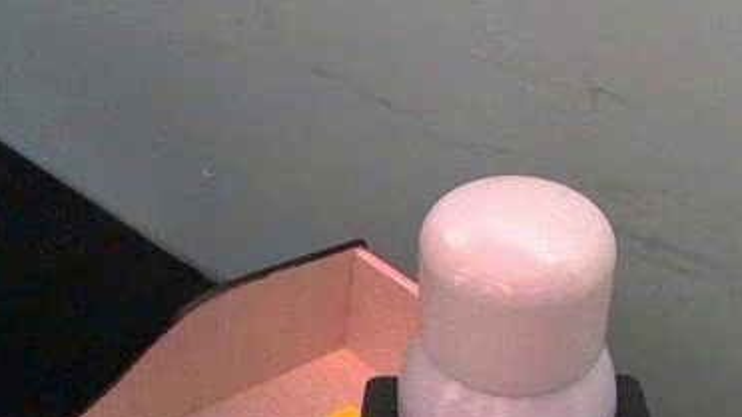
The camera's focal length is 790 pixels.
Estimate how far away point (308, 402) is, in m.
0.339
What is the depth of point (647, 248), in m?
0.353
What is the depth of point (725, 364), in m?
0.343
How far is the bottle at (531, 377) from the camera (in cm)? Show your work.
Actual span ≈ 3.9 cm
Edge pixels: (399, 377), (613, 377)
Span in pixels = 613 − 399 = 214 px
Distance = focal length × actual span ÷ span in pixels = 790 × 3.9 ÷ 214 = 14.4 cm
